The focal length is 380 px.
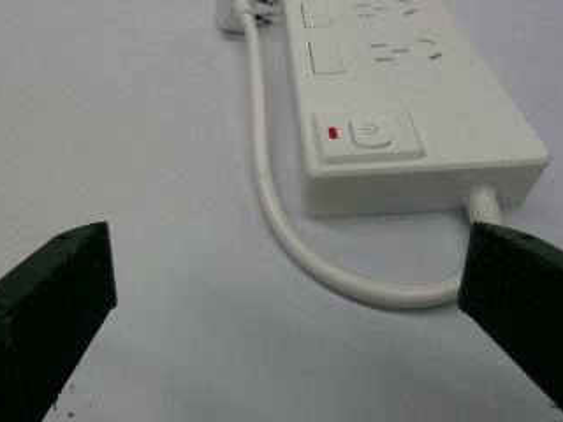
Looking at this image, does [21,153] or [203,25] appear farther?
[203,25]

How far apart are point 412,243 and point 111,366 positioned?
0.381 ft

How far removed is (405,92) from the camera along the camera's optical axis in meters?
0.168

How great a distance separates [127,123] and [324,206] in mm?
117

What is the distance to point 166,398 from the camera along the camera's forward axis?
0.116m

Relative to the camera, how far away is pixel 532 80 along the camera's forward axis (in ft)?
0.692

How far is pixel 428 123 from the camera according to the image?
0.155 metres

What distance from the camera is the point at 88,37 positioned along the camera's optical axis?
26.0 centimetres

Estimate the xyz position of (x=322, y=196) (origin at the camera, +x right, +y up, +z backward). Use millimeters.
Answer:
(16, 6, -149)

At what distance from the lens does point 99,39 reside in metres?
0.258

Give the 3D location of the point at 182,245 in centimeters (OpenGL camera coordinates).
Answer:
(-4.0, -1.4, -15.1)

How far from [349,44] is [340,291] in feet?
0.410

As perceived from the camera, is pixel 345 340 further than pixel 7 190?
No

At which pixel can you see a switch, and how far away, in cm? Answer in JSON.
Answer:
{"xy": [368, 134], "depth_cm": 14.8}

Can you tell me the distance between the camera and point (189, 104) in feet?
0.679

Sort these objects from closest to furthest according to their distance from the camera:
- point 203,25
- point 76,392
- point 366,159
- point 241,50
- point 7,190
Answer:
point 76,392
point 366,159
point 7,190
point 241,50
point 203,25

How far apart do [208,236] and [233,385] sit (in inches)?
2.28

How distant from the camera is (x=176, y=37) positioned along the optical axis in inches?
9.99
